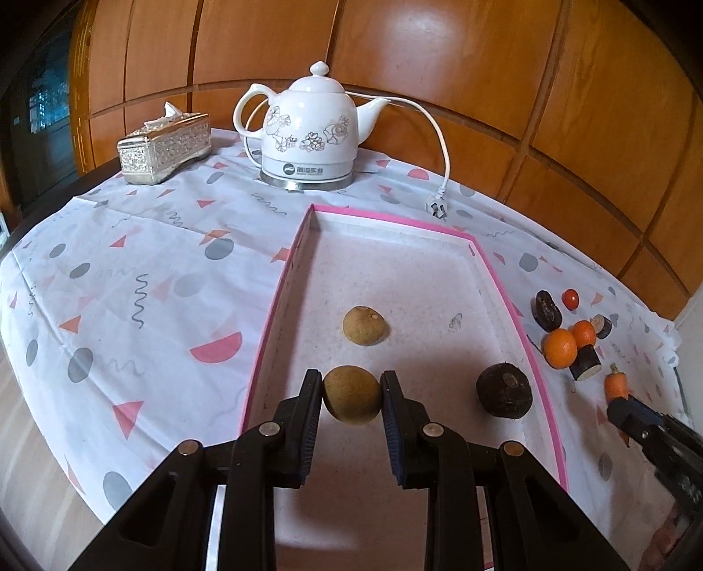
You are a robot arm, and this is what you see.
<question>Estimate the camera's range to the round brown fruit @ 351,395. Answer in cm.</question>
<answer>10.7 centimeters</answer>
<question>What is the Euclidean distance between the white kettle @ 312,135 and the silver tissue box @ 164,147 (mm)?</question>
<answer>272 millimeters</answer>
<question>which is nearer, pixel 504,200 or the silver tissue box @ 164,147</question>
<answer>The silver tissue box @ 164,147</answer>
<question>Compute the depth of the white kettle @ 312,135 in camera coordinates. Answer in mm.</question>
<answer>303 millimeters</answer>
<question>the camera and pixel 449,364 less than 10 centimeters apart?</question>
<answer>Nope</answer>
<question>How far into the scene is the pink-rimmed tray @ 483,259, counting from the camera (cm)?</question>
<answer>25.6 centimeters</answer>
